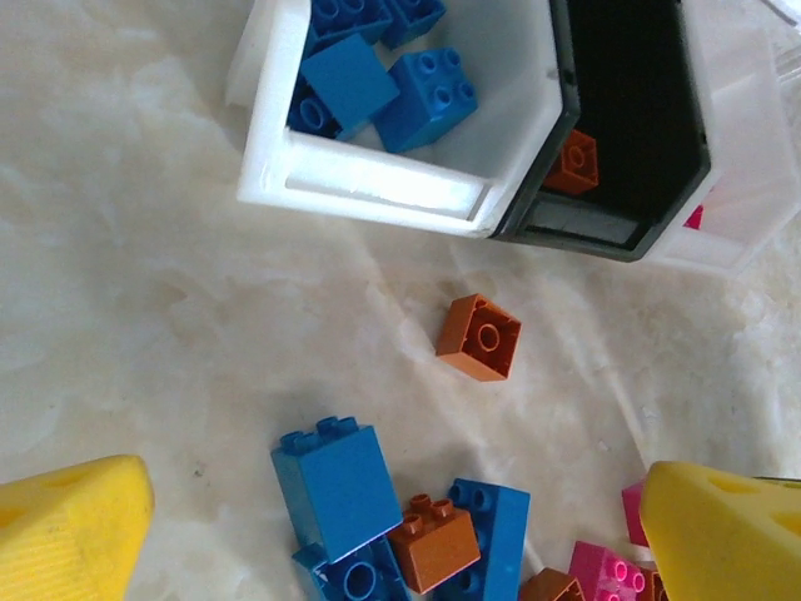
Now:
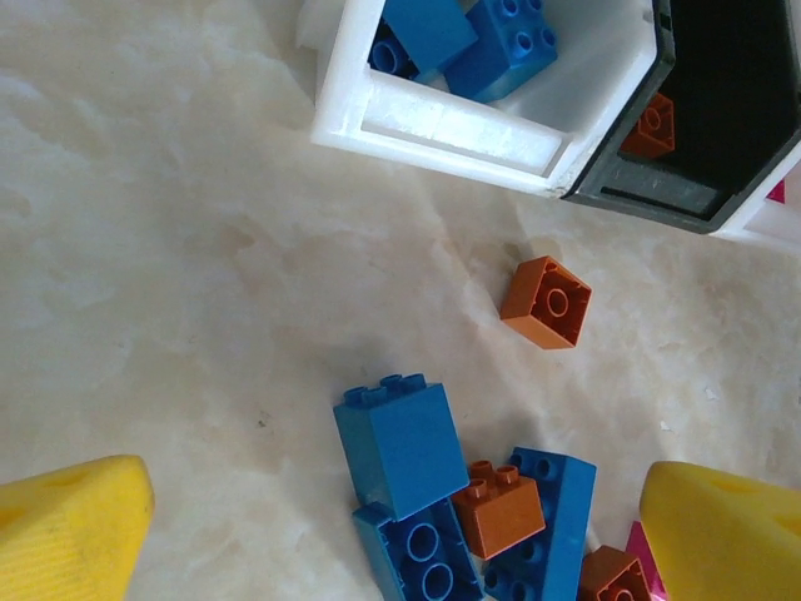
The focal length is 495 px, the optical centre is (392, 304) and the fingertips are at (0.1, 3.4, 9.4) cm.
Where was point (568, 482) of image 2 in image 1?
[502, 512]
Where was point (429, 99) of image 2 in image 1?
[351, 155]
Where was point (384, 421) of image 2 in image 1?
[316, 466]
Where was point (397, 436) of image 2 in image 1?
[328, 480]
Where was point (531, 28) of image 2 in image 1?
[450, 82]
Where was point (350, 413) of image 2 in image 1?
[285, 459]
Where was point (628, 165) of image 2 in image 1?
[550, 205]
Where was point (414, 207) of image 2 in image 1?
[348, 252]
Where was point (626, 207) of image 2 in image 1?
[551, 242]
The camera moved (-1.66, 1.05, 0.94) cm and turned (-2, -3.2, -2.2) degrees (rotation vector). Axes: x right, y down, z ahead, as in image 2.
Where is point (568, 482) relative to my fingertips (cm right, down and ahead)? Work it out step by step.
In image 1: (502, 512)
Lens distortion: small
Corrected for the turn = (502, 512) rotated by (2, 3.2, 2.2) degrees = (522, 499)
Disparity in x = 522 - 568 = -46 px
Pixels from centre = 522 - 392 = 130 px
Depth = (focal length * move right - pixels from centre * move ahead) / disparity = (495 * (-1.66) - 130 * 0.94) / (-46) = (-821.7 - 122.2) / (-46) = -943.9 / (-46) = 20.5 cm
Right of the camera = (x - centre x) * depth / focal length = (568 - 392) * 20.5 / 495 = 7.3 cm
Down from the camera = (y - centre y) * depth / focal length = (482 - 304) * 20.5 / 495 = 7.4 cm
From the fingertips = (right, down, depth) - fingertips = (7.3, 7.4, 20.5) - (0.1, 3.4, 9.4) = (7.2, 4.0, 11.1) cm
Is that point where the fingertips would close? no
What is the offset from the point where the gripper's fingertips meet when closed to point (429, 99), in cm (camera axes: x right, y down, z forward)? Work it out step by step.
In image 1: (351, 155)
Lens distortion: small
Corrected for the turn = (351, 155) rotated by (2, 3.2, 2.2) degrees = (385, 135)
Disparity in x = 385 - 429 = -44 px
Pixels from centre = 385 - 392 = -7 px
Depth = (focal length * move right - pixels from centre * move ahead) / disparity = (495 * (-1.66) - (-7) * 0.94) / (-44) = (-821.7 - (-6.58)) / (-44) = -815.12 / (-44) = 18.5 cm
Right of the camera = (x - centre x) * depth / focal length = (429 - 392) * 18.5 / 495 = 1.4 cm
Down from the camera = (y - centre y) * depth / focal length = (99 - 304) * 18.5 / 495 = -7.7 cm
From the fingertips = (right, down, depth) - fingertips = (1.4, -7.7, 18.5) - (0.1, 3.4, 9.4) = (1.3, -11.1, 9.1) cm
Is that point where the fingertips would close? no
